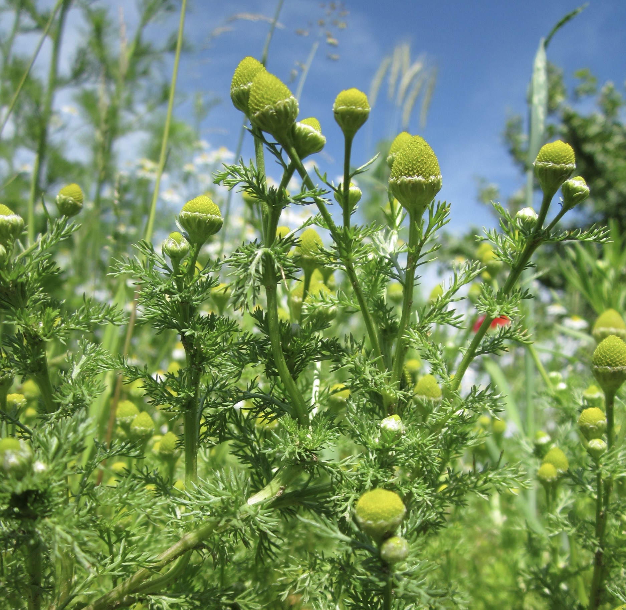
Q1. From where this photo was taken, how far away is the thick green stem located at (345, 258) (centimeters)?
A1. 9.8 cm

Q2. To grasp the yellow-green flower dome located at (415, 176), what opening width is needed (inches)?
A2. 0.3 in

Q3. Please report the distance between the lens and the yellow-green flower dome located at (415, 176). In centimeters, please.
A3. 9.8 cm

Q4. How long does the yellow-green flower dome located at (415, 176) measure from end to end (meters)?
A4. 0.011 m

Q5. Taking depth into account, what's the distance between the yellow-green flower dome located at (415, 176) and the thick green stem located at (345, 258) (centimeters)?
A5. 1.5 cm

